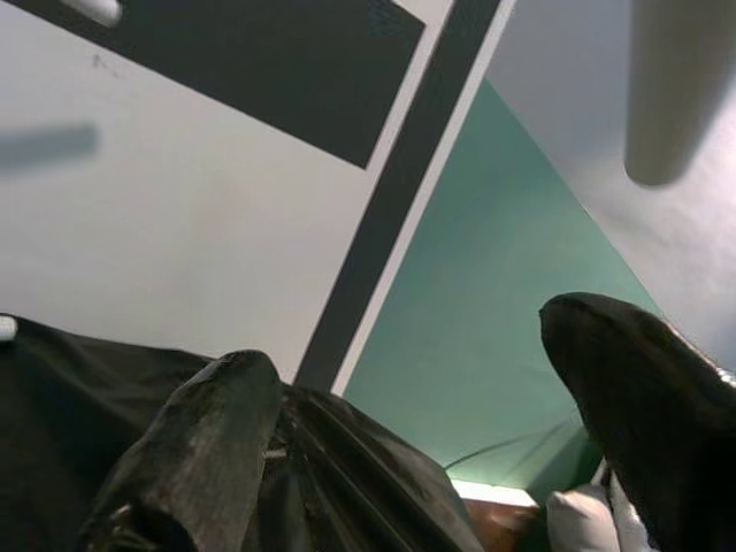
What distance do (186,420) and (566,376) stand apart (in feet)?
0.228

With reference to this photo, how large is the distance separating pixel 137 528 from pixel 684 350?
3.07 inches

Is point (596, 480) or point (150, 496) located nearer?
point (150, 496)

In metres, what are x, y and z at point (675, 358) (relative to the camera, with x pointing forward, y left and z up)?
(0.067, -0.044, -0.013)

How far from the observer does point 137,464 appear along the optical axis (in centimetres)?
6.1

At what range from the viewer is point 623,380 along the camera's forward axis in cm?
7.4

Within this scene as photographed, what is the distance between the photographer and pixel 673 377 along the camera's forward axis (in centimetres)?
6.6

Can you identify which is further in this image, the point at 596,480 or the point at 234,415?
the point at 596,480

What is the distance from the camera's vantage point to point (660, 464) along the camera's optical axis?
0.217ft

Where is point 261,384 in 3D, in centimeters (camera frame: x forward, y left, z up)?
(8.9, 2.1, -2.2)

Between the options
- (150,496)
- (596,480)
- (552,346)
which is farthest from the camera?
(596,480)

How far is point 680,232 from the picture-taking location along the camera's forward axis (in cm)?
84.0

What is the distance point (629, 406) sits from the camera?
0.072 m

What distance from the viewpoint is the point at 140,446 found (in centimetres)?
6.3

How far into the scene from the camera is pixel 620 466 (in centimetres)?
7.3

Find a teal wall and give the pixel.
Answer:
(483, 323)
